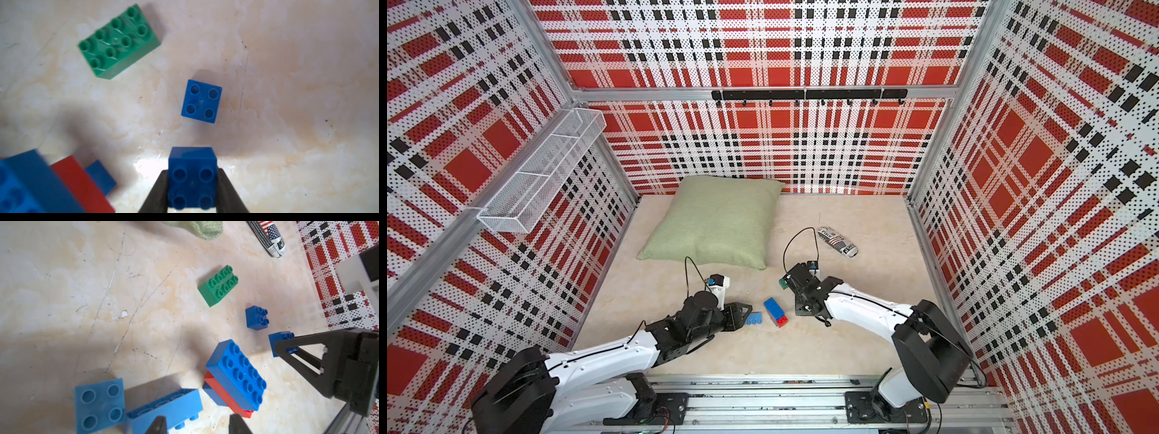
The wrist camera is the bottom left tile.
How far should I advance the hand so its fingertips are level with the square light blue brick at pixel (99,406), in cm? 2.1 centimetres
How far left or right of the fingertips is the square light blue brick at pixel (99,406), in cm? left by 7.1 centimetres
